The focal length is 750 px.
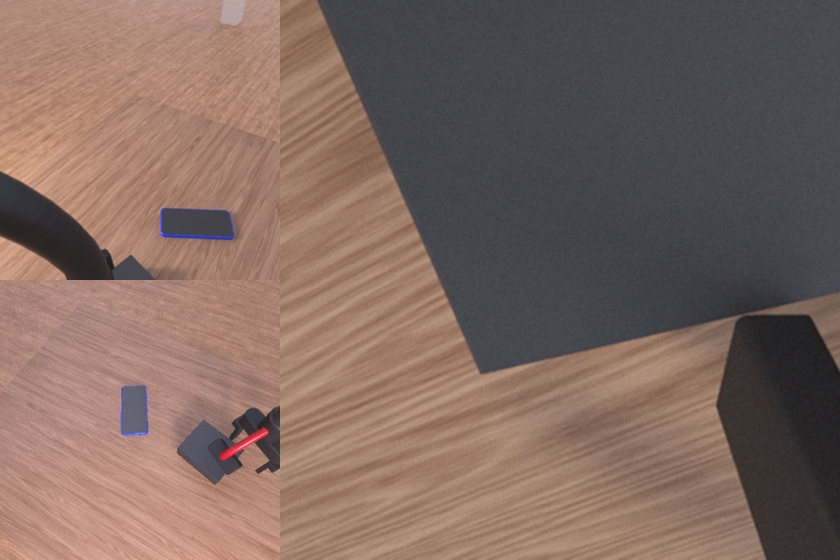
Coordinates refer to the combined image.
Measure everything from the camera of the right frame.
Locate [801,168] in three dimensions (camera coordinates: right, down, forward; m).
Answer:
(0.028, -0.013, 0.089)

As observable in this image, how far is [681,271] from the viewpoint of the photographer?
9.7cm

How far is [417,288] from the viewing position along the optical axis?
5.92 inches

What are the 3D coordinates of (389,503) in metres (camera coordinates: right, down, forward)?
(-0.044, 0.058, 0.191)

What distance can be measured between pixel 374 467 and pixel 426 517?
0.077 ft

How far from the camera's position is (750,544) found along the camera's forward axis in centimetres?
21.1

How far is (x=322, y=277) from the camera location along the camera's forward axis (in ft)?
0.48

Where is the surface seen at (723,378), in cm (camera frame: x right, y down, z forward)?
(2.2, 1.4, 10.5)

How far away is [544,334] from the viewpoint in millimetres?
101

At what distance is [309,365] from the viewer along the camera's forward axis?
161 mm

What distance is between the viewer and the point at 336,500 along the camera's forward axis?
0.618ft

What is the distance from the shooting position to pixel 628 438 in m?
0.18

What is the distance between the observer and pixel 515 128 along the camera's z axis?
83 millimetres
